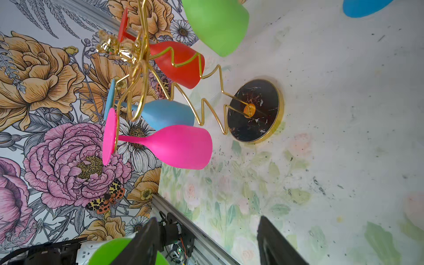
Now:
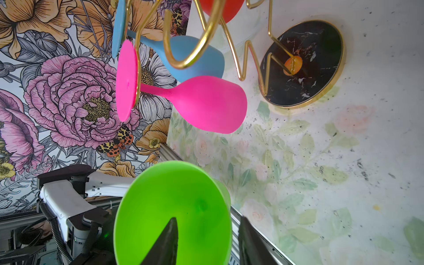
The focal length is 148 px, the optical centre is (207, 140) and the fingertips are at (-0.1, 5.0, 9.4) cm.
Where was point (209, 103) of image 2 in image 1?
[177, 144]
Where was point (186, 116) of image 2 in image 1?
[161, 157]
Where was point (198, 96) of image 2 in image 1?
[170, 140]
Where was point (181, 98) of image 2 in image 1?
[155, 143]
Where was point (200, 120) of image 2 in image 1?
[173, 160]
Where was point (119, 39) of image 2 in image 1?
[108, 106]
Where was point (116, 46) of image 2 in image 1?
[106, 111]
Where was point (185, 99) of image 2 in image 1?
[159, 143]
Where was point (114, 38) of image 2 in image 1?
[107, 104]
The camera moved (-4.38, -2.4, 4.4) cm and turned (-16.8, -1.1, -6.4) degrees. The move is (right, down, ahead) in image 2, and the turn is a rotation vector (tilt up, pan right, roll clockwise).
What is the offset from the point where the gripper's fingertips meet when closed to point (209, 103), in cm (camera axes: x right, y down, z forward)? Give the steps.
Same point in image 1: (177, 144)
Lens distortion: small
Without the rotation = (177, 144) rotated by (16.8, 1.1, 6.4) degrees = (181, 96)
Parallax in x = 181 - 209 = -28 px
Pixels from centre = 181 - 207 = -26 px
Depth = (focal length × move right - pixels from centre × move ahead) / parallax = (148 × (-4.38) - (-26) × 4.4) / (-28) = (-648.24 - (-114.4)) / (-28) = -533.84 / (-28) = 19.1 cm
Right of the camera ≈ 0.2 cm
Down from the camera ≈ -4.4 cm
Offset = (right, down, depth) - fingertips = (0.2, -4.4, 19.1) - (-0.1, 5.0, 9.4) = (0.3, -9.4, 9.7) cm
Between the fingers? no
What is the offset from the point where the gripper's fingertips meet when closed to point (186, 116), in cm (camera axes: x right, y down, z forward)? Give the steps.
Same point in image 1: (161, 157)
Lens distortion: small
Without the rotation = (161, 157) rotated by (16.8, 1.1, 6.4) degrees = (164, 108)
Parallax in x = 164 - 186 = -22 px
Pixels from centre = 164 - 207 = -43 px
Depth = (focal length × move right - pixels from centre × move ahead) / parallax = (148 × (-4.38) - (-43) × 4.4) / (-22) = (-648.24 - (-189.2)) / (-22) = -459.04 / (-22) = 20.9 cm
Right of the camera ≈ -3.0 cm
Down from the camera ≈ -3.1 cm
Offset = (right, down, depth) - fingertips = (-3.0, -3.1, 20.9) - (-0.1, 5.0, 9.4) = (-2.9, -8.1, 11.5) cm
Between the fingers? no
